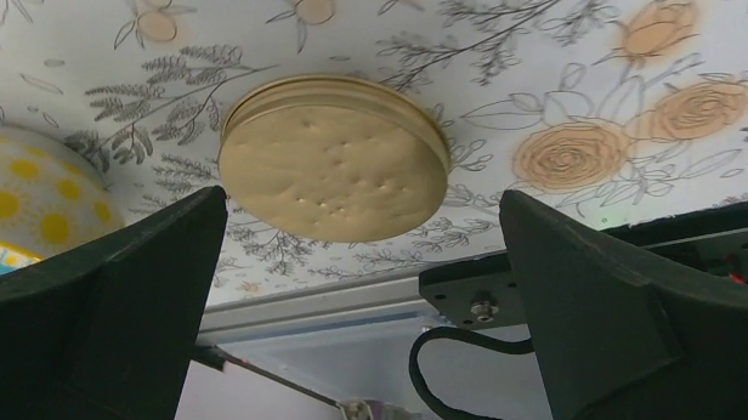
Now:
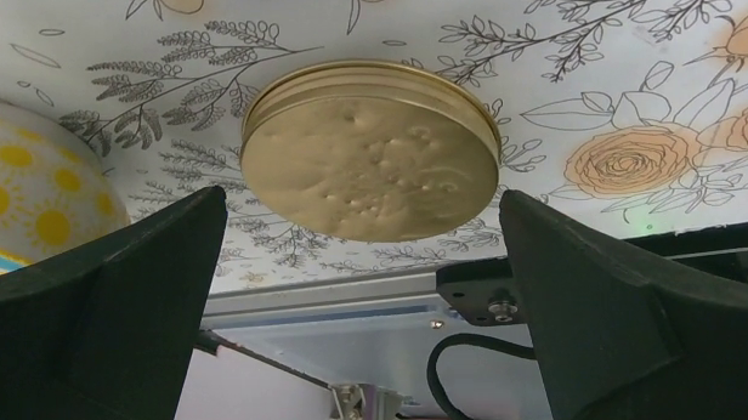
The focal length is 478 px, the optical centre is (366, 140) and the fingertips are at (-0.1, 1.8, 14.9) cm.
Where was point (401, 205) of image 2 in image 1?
[365, 206]
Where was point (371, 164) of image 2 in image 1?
[333, 168]
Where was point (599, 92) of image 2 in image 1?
[525, 93]
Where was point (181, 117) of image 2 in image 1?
[168, 133]
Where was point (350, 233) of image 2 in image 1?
[325, 235]
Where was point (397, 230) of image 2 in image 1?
[366, 230]
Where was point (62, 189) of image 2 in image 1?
[64, 197]
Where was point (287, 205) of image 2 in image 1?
[265, 210]
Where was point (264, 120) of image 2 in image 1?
[233, 130]
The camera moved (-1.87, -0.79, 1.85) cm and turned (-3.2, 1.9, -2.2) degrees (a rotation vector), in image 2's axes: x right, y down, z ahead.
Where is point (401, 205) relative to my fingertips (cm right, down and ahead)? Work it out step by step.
In image 1: (365, 206)
Lens distortion: small
Without the rotation = (365, 206) rotated by (3.2, -1.9, 2.2) degrees = (347, 179)
Shift in x = 347 − 401 = -54 px
Pixels from centre = 347 − 366 = -19 px
Depth = (focal length × move right − pixels from centre × move ahead) ÷ shift = (478 × (-1.87) − (-19) × 1.85) ÷ (-54) = (-893.86 − (-35.15)) ÷ (-54) = -858.71 ÷ (-54) = 15.9 cm
Right of the camera = (x − centre x) × depth ÷ focal length = (401 − 366) × 15.9 ÷ 478 = 1.2 cm
Down from the camera = (y − centre y) × depth ÷ focal length = (205 − 140) × 15.9 ÷ 478 = 2.2 cm
From the fingertips = (right, down, depth) − fingertips = (1.2, 2.2, 15.9) − (-0.1, 1.8, 14.9) = (1.3, 0.4, 1.0) cm
Would the fingertips close on that exact spot? yes
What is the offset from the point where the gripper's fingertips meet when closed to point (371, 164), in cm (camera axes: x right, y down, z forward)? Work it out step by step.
In image 1: (333, 168)
Lens distortion: small
Without the rotation = (333, 168) rotated by (3.2, -1.9, 2.2) degrees = (317, 140)
Shift in x = 317 − 371 = -54 px
Pixels from centre = 317 − 366 = -49 px
Depth = (focal length × move right − pixels from centre × move ahead) ÷ shift = (478 × (-1.87) − (-49) × 1.85) ÷ (-54) = (-893.86 − (-90.65)) ÷ (-54) = -803.21 ÷ (-54) = 14.9 cm
Right of the camera = (x − centre x) × depth ÷ focal length = (371 − 366) × 14.9 ÷ 478 = 0.2 cm
Down from the camera = (y − centre y) × depth ÷ focal length = (164 − 140) × 14.9 ÷ 478 = 0.7 cm
From the fingertips = (right, down, depth) − fingertips = (0.2, 0.7, 14.9) − (-0.1, 1.8, 14.9) = (0.3, -1.1, 0.0) cm
Would the fingertips close on that exact spot? maybe
